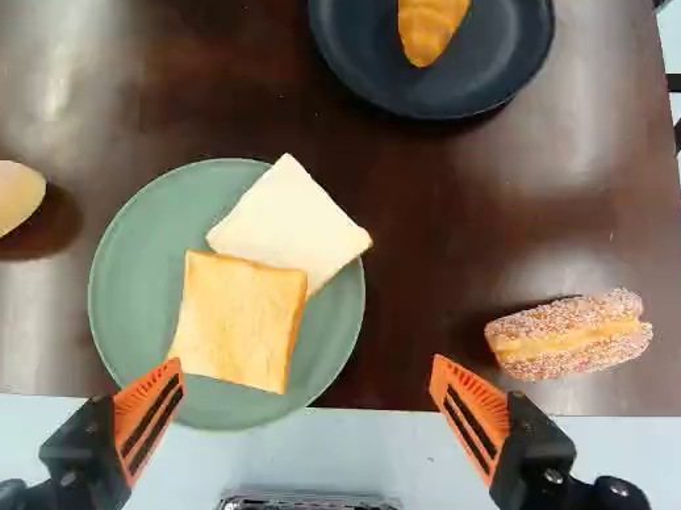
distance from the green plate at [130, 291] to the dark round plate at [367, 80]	312 mm
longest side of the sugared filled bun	130 mm
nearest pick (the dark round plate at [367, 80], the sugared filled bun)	The sugared filled bun
